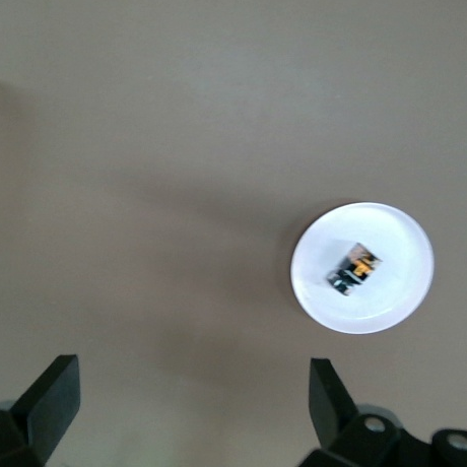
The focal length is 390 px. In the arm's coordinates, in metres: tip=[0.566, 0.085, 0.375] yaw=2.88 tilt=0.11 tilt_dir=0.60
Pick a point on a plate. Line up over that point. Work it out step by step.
Plate: pixel (385, 298)
Spot straight below the gripper: (232, 214)
Error right in the image ≈ 0.211 m
Error up in the image ≈ -0.119 m
Image right, in the arm's axes = (cos(yaw), sin(yaw)) = (cos(2.88), sin(2.88)) = (-0.966, 0.259)
Image up, in the arm's axes = (-sin(yaw), cos(yaw)) = (-0.259, -0.966)
Move = error right × image right + error up × image up = 0.211 × (-0.966, 0.259) + (-0.119) × (-0.259, -0.966) = (-0.173, 0.170) m
Target = tip + move = (0.566, 0.085) + (-0.173, 0.170) = (0.393, 0.255) m
Distance to move = √((-0.173)² + 0.170²) = 0.243 m
Lined up before moving (within 0.02 m)? 0.243 ≥ 0.02, so no
